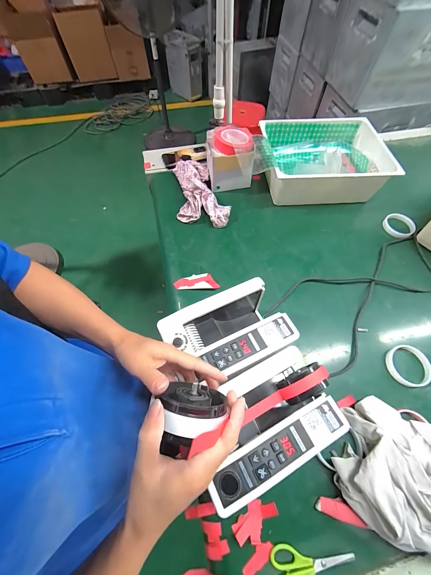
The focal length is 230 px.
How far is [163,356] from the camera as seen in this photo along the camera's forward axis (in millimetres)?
269

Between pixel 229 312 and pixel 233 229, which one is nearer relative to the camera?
pixel 229 312

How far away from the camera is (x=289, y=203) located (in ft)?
2.36

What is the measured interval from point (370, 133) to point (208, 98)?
7.000ft

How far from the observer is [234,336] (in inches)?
14.90

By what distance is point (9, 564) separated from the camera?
0.441ft

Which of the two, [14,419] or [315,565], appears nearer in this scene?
[14,419]

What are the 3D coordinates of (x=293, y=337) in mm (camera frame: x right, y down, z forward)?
(129, 82, 382)

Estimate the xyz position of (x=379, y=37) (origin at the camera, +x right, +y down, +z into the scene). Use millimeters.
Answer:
(635, -969, 896)

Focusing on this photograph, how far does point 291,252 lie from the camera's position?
0.64 m

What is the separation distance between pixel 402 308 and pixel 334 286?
0.528ft

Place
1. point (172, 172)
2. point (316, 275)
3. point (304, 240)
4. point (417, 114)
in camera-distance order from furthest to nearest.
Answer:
point (417, 114) > point (172, 172) > point (304, 240) > point (316, 275)

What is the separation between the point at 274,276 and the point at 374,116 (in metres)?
1.14

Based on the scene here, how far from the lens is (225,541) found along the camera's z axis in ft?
1.21

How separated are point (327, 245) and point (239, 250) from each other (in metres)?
0.25

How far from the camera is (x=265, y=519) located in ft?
1.24

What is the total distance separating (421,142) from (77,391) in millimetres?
1370

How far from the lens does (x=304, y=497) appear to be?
395 mm

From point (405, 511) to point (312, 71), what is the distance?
1.89 meters

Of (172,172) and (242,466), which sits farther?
(172,172)

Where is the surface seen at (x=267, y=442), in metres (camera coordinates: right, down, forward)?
(0.070, 0.207, 0.309)

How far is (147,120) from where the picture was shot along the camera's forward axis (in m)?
2.25

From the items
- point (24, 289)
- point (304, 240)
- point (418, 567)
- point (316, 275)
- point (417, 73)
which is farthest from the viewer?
point (417, 73)
